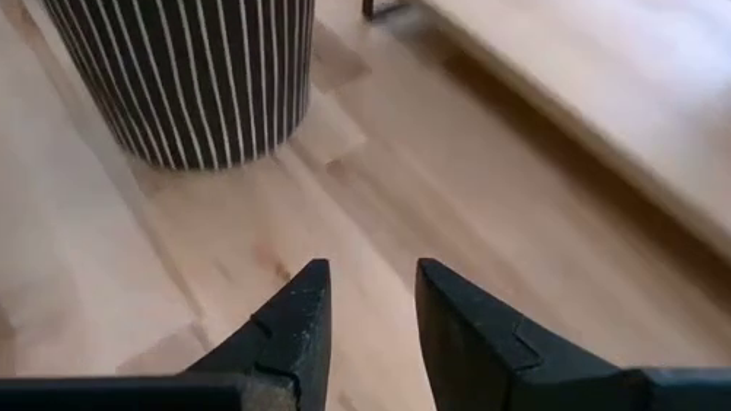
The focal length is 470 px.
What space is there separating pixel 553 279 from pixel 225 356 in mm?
226

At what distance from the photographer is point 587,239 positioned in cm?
27.1

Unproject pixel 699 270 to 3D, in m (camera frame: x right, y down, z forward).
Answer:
(0.181, 0.035, 0.268)

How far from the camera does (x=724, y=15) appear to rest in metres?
0.33

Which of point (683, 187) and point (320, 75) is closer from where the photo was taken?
point (683, 187)

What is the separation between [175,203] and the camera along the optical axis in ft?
0.82

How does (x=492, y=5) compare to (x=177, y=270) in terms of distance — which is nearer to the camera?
(x=177, y=270)

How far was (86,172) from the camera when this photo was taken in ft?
0.84

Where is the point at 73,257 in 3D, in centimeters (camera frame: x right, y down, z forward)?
(-14.7, 2.6, 22.7)

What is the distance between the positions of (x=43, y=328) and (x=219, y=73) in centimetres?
14.2

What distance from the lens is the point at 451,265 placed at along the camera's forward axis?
25.1cm

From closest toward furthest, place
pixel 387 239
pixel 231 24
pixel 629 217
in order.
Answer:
pixel 231 24, pixel 387 239, pixel 629 217

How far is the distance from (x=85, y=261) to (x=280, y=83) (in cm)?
13.4

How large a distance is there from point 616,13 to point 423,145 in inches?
6.28

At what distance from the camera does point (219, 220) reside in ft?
0.82

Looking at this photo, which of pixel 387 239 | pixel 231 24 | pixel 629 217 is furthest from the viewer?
pixel 629 217

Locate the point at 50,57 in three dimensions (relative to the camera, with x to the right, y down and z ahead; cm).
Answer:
(-21.3, -10.0, 30.2)

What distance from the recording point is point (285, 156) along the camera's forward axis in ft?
0.91

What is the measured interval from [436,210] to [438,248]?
0.95 inches

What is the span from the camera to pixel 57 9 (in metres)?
0.19

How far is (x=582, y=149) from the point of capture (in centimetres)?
31.0

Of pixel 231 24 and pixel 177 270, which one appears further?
pixel 177 270

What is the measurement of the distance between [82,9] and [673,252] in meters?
0.32
